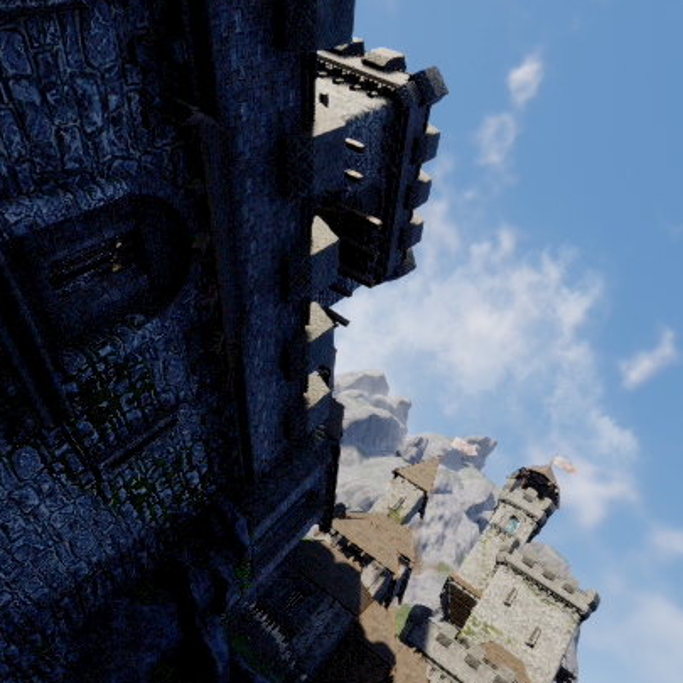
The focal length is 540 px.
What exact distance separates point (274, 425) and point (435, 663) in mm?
39504

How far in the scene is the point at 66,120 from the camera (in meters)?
9.03

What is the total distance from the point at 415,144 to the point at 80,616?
24.0 meters

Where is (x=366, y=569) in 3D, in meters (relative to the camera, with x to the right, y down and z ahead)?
(1.90, 16.16, 36.96)

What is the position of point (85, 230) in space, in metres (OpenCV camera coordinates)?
(-4.56, -1.96, 10.51)

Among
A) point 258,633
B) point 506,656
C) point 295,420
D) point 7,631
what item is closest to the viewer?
point 7,631

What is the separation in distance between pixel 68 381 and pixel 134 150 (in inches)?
177

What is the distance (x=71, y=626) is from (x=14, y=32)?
13.6 meters

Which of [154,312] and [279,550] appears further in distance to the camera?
[279,550]

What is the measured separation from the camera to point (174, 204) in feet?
36.8

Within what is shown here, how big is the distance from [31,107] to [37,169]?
2.91 ft

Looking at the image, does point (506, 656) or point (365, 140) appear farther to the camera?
point (506, 656)

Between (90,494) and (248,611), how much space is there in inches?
543

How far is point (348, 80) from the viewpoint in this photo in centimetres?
2685

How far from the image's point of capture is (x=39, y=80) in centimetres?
850

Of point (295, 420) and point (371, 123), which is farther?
point (371, 123)

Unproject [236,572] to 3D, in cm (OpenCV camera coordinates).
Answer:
(-350, 797, 1838)

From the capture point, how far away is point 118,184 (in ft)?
32.9

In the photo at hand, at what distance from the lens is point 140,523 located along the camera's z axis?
1526 centimetres

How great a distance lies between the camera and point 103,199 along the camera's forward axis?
9.86 m

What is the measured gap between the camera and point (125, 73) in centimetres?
941

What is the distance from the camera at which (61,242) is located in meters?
10.3

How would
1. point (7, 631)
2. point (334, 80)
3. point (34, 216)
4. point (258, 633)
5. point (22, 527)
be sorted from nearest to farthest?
point (34, 216), point (22, 527), point (7, 631), point (258, 633), point (334, 80)
